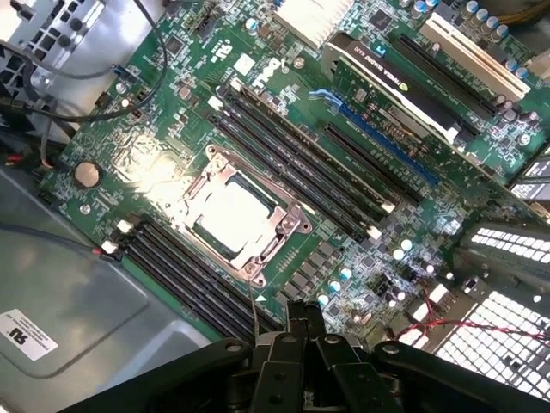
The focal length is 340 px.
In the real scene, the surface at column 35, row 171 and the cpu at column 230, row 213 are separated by 171 mm, point to point.
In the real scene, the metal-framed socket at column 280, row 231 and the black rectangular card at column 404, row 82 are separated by 132 mm, point to point.
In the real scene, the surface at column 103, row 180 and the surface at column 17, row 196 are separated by 62 mm, point to point.
